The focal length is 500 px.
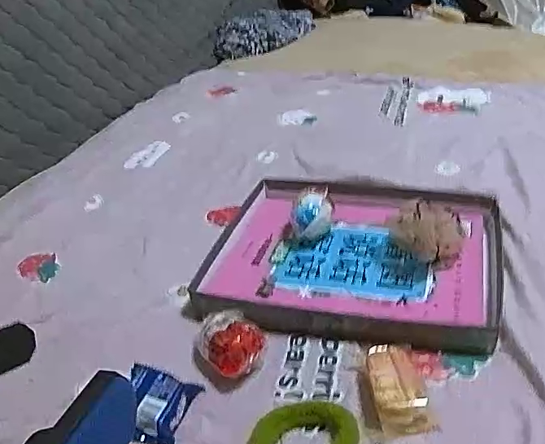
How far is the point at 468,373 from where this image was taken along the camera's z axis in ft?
1.300

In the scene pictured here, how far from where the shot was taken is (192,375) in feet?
1.429

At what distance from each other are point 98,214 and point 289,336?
360 mm

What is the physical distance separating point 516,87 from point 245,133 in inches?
23.52

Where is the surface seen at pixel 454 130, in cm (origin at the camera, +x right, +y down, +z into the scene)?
(29.7, -15.2, 77.8)

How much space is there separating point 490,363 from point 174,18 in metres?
1.197

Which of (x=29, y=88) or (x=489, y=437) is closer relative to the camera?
(x=489, y=437)

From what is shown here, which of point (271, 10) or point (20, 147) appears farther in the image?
point (271, 10)

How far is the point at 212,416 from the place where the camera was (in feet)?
1.291

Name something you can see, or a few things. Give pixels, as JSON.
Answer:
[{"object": "green ring", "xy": [303, 442]}]

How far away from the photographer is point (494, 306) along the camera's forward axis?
1.450ft

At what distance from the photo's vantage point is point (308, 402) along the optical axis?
1.221ft

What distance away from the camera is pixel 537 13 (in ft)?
6.886

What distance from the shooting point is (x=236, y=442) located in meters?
0.367

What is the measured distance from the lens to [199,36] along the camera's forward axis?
1.377 metres

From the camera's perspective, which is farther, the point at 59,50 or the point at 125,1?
the point at 125,1

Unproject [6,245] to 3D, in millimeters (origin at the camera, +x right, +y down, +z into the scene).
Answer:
(-377, 31, 633)

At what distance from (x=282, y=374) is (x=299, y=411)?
0.210 ft
